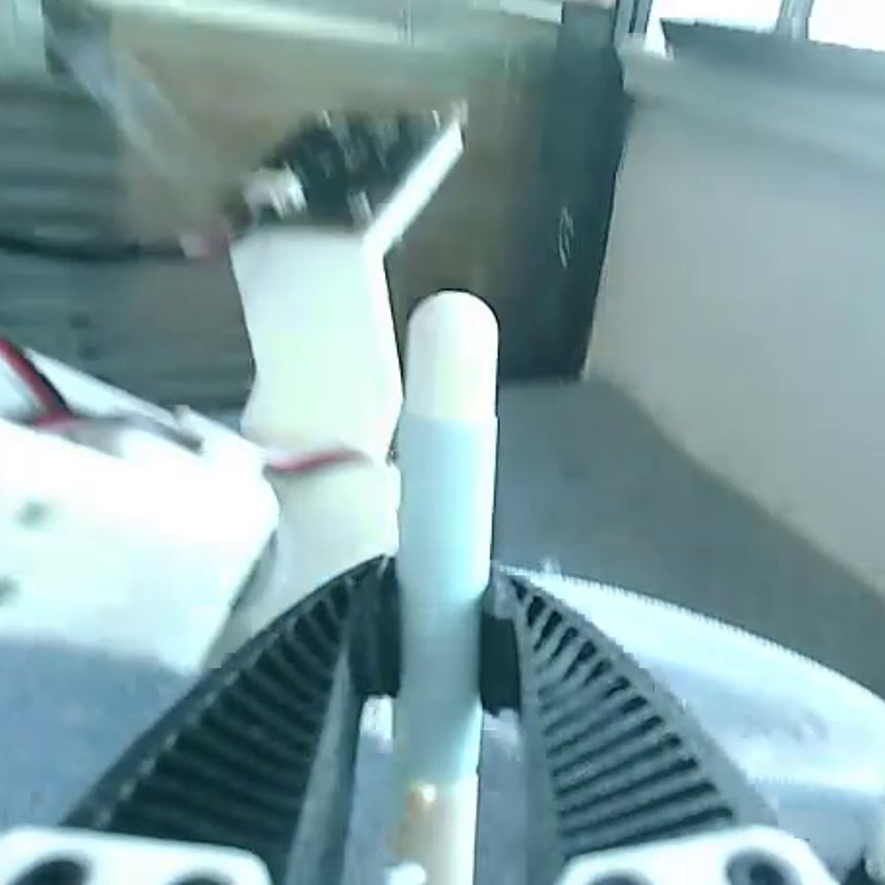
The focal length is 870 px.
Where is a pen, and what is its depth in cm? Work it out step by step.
Location: (446, 481)
Edge pixels: (399, 586), (486, 588)
Size in the image = sqrt((486 - 399)^2 + (588 - 586)^2) = 87 px
Actual size ≈ 1.2 cm
Distance from the camera = focal length * actual size / size in the image = 870 * 1.2 / 87 = 12.0 cm
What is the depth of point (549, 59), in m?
0.669
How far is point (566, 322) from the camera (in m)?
0.790
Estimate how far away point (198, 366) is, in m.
0.674
